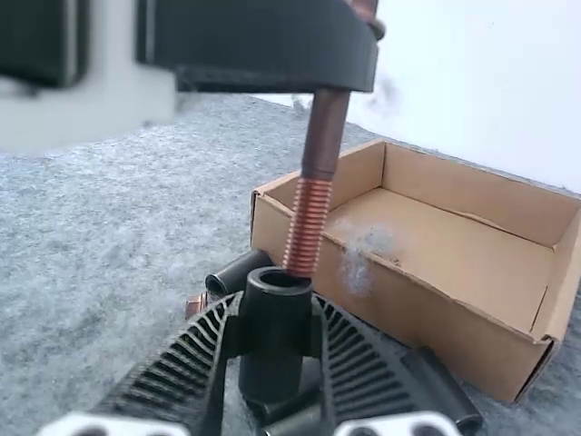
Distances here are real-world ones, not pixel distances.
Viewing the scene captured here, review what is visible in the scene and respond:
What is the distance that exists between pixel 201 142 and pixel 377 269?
0.876 ft

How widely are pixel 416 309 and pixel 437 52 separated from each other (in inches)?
12.20

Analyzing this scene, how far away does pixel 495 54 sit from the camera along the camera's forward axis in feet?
1.23

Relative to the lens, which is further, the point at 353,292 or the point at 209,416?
the point at 353,292

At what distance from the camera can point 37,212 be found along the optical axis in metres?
0.27

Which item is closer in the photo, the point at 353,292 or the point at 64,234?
the point at 353,292

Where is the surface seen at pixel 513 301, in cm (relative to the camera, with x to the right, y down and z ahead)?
(11.8, 4.6, 22.7)

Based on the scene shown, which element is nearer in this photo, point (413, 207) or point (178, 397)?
point (178, 397)

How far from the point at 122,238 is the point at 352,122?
1.031ft

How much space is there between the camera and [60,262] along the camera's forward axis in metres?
0.23

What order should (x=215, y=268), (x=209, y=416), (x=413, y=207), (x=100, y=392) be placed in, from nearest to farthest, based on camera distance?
(x=209, y=416) → (x=100, y=392) → (x=215, y=268) → (x=413, y=207)

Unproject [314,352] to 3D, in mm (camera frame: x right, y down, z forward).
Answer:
(4, 36, 108)

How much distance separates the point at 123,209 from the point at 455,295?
0.722 ft

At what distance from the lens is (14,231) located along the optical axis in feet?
0.83

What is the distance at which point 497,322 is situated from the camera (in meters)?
0.16

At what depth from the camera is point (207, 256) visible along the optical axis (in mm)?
247

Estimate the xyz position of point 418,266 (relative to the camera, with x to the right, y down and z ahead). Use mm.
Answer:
(71, 29, 246)

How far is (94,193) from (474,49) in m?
0.35

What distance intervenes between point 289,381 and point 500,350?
97 millimetres

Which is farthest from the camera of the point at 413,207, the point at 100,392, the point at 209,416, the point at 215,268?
the point at 413,207

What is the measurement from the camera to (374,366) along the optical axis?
3.51 inches

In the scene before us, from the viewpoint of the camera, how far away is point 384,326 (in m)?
0.20

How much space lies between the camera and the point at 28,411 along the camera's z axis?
6.04 inches
